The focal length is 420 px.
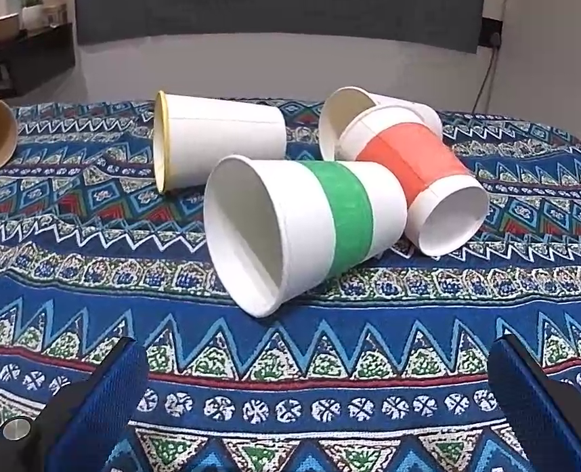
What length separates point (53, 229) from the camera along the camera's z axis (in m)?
0.250

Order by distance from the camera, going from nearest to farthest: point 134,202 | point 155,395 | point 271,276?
point 155,395, point 271,276, point 134,202

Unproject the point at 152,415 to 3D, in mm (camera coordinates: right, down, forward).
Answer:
(-56, 73, 152)

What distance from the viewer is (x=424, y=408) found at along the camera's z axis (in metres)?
0.160

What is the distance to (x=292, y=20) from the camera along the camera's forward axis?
3.269 feet

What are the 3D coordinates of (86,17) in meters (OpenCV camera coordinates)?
(-0.593, -0.613, 0.968)

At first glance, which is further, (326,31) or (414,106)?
(326,31)

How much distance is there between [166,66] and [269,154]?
932 millimetres

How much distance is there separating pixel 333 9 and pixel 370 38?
0.129 m

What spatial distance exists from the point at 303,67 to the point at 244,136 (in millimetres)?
882

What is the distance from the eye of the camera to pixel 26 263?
22.0cm

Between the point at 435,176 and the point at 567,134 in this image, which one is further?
the point at 567,134

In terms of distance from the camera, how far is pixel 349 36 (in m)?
1.022

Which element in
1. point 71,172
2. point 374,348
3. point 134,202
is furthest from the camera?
point 71,172

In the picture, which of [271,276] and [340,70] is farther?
[340,70]

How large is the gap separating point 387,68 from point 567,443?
3.786 feet

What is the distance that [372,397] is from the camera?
16.5 centimetres

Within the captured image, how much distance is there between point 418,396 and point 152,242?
174 mm

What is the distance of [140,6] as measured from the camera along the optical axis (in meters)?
0.958

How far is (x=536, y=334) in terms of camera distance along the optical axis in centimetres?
19.2

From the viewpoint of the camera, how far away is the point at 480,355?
0.183m

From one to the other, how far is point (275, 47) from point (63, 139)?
2.613 ft

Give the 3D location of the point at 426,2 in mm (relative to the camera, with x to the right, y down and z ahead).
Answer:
(364, -634, 959)
